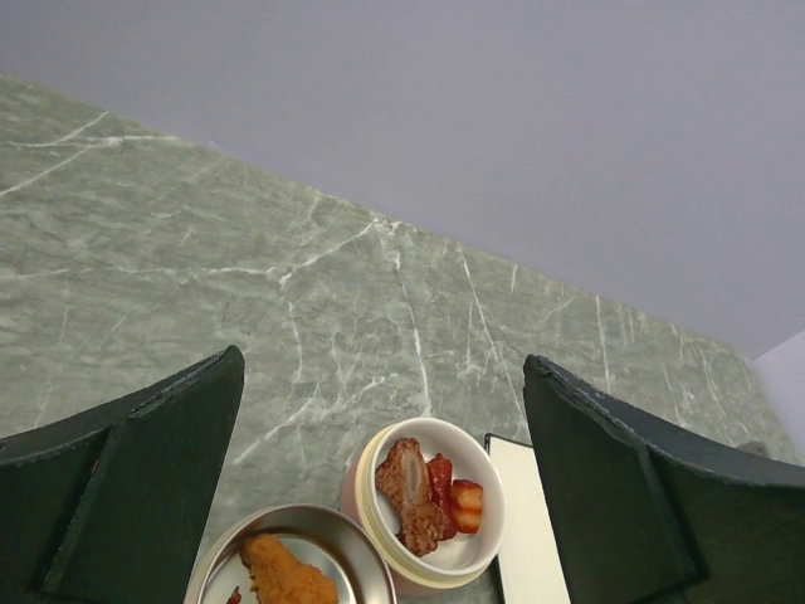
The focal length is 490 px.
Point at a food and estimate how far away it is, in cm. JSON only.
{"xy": [437, 506], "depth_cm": 33.6}
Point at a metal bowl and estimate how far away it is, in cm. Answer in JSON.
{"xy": [322, 537], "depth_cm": 31.2}
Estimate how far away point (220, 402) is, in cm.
13.2
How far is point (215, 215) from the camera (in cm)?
47.7
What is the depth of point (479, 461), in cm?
37.7
